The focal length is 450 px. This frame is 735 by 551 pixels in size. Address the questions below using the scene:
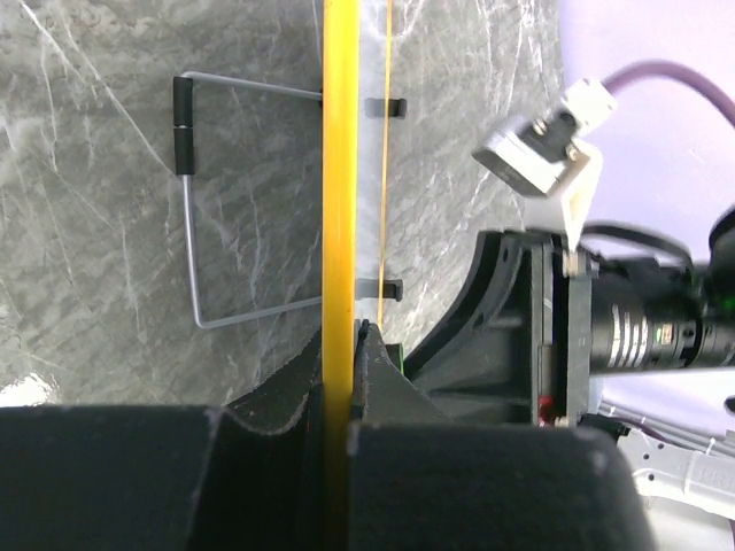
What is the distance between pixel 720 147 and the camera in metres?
0.553

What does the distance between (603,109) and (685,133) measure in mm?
486

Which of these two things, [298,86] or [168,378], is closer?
[168,378]

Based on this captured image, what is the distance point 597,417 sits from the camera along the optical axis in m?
0.581

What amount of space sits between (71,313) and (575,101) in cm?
27.6

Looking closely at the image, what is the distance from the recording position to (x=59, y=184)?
0.742 ft

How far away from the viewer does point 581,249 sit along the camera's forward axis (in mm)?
203

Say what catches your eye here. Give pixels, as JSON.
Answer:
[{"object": "wire stand", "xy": [191, 231]}]

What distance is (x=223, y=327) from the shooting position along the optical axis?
0.992 ft

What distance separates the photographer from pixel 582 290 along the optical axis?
0.652ft

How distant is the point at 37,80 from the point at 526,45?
476 mm

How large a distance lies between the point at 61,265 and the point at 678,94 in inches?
26.43

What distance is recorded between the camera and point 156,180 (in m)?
0.258

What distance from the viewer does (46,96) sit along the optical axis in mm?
217

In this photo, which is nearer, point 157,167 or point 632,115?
point 157,167

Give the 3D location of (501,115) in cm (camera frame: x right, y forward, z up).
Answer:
(14.8, 49.0, 17.9)

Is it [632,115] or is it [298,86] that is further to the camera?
[632,115]

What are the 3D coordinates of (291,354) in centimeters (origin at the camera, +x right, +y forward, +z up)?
(-5.7, 34.6, -5.8)
